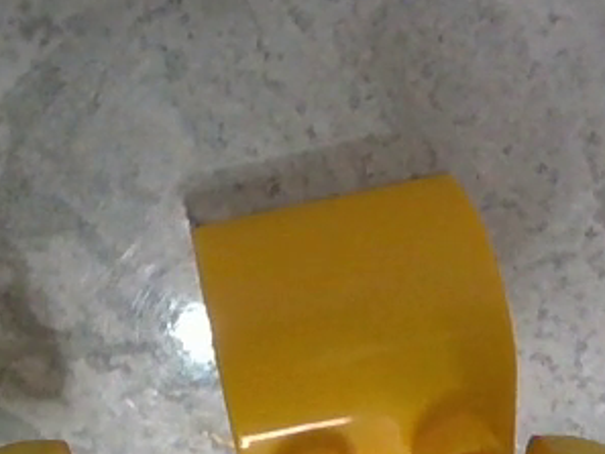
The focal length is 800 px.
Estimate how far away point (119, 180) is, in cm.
8.7
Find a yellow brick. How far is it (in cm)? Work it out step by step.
Location: (359, 385)
Edges: (233, 430), (514, 370)
Size in the image = √((514 - 233)² + (430 - 370)²) = 287 px
Real size ≈ 3.0 cm
Distance from the camera = focal length × real size / size in the image = 800 × 3.0 / 287 = 8.4 cm
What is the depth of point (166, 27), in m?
0.080
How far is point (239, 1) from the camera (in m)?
0.080
